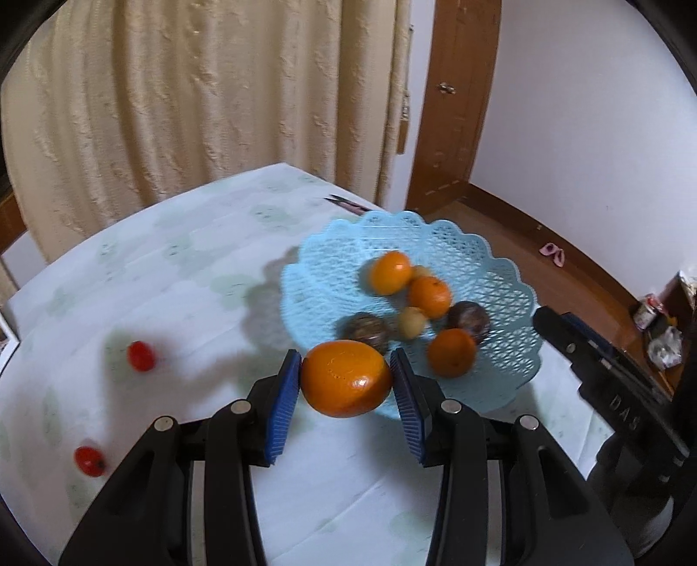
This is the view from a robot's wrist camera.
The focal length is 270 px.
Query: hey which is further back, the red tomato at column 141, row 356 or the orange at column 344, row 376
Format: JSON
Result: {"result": "red tomato"}
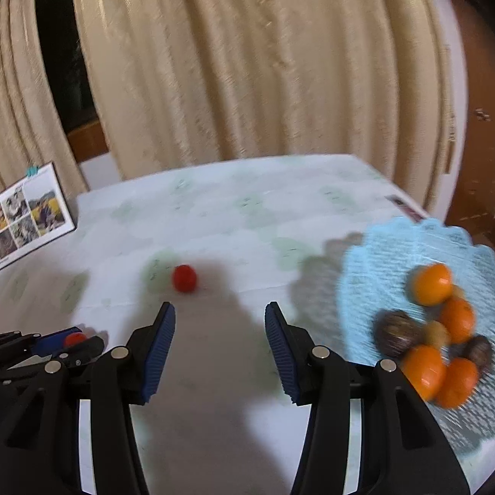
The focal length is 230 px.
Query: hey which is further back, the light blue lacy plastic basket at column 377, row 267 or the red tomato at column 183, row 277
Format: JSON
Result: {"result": "red tomato"}
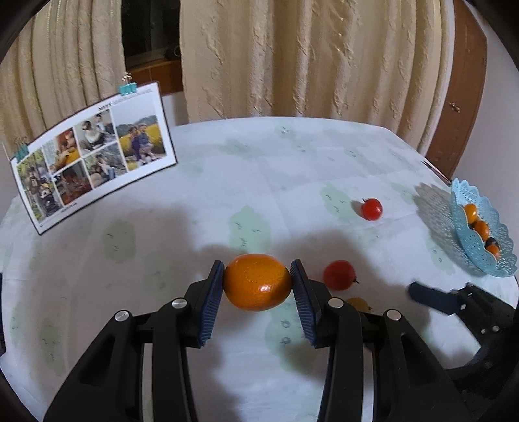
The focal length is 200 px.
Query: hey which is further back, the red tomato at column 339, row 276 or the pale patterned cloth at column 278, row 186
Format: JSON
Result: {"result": "pale patterned cloth"}
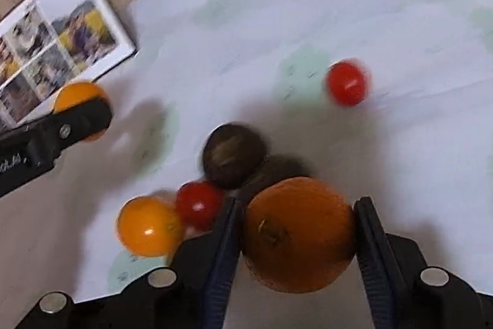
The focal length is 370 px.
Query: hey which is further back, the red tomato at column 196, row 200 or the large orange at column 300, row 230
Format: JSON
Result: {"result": "red tomato"}
